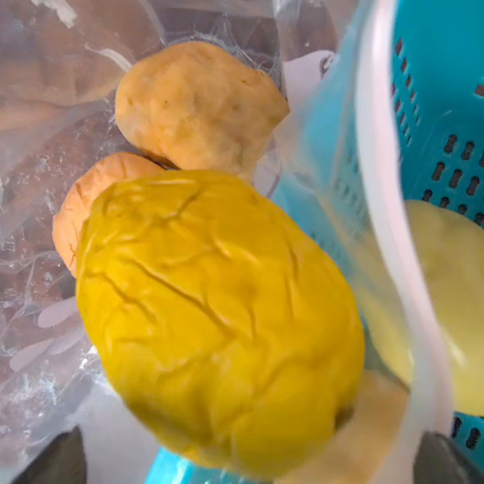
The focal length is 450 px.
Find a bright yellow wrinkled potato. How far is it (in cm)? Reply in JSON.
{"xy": [215, 300], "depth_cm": 9.2}
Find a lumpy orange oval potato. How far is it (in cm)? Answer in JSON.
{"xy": [202, 108], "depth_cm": 20.8}
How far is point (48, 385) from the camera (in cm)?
28.1
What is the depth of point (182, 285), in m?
0.093
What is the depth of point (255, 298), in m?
0.092
